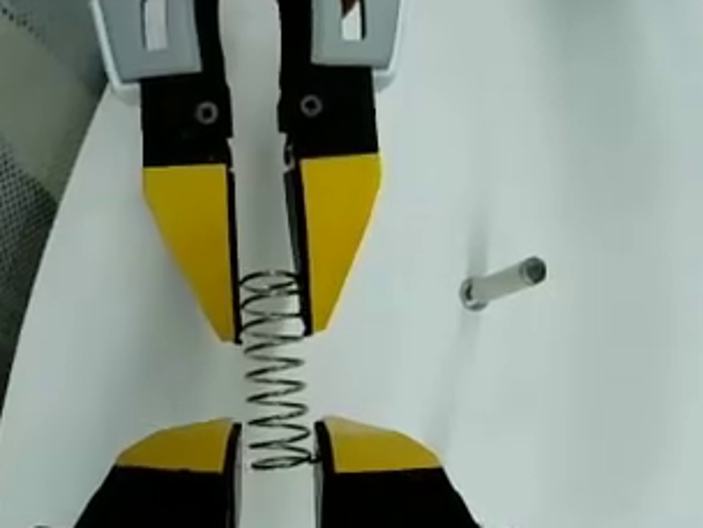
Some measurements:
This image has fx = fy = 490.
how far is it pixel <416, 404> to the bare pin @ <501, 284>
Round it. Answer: Approx. 7 cm.
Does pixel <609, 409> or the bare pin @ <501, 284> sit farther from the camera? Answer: Pixel <609, 409>.
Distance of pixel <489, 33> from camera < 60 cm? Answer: Yes.
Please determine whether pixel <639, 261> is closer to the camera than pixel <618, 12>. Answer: Yes.
